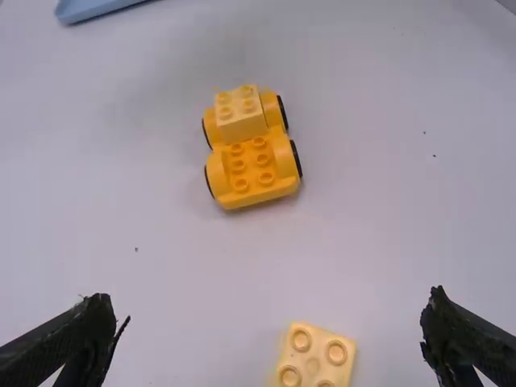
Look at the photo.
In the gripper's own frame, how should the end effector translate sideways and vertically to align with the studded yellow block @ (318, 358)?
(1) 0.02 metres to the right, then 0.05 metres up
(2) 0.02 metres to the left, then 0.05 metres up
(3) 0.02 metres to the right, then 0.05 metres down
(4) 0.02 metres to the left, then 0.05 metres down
(3) 0.02 metres to the right, then 0.05 metres down
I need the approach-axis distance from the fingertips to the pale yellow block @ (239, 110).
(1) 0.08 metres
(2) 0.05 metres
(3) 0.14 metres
(3) 0.14 metres
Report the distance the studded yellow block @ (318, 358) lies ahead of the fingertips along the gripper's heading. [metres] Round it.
0.02 metres
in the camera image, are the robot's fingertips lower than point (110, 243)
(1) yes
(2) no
(1) yes
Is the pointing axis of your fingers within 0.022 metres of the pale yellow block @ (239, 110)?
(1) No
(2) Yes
(1) No
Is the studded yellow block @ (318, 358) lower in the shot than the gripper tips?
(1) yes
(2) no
(1) yes
